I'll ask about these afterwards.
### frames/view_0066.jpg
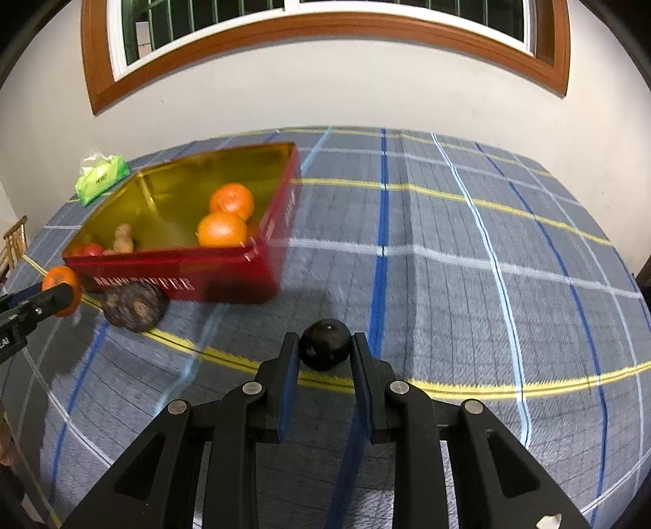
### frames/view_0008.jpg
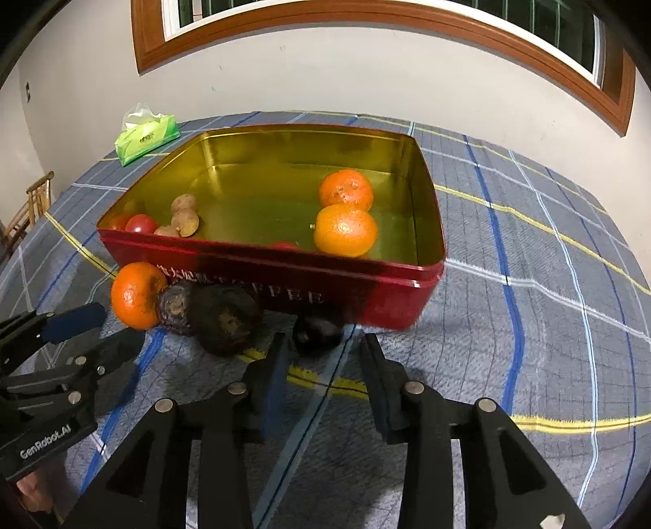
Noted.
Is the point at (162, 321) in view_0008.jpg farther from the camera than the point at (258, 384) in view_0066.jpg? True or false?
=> true
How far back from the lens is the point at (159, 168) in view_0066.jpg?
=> 25.6 cm
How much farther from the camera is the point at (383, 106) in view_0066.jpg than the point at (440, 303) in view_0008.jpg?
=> 34.9 cm
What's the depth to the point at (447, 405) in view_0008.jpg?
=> 6.8 cm
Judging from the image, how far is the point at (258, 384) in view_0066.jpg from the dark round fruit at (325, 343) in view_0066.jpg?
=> 3.9 cm
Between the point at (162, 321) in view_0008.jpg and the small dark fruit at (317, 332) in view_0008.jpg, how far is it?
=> 8.9 cm
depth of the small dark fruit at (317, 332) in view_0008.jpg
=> 11.3 cm
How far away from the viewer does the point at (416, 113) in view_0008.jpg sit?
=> 46.7 cm
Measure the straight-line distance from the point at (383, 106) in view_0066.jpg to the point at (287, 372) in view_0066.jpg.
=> 62.5 cm
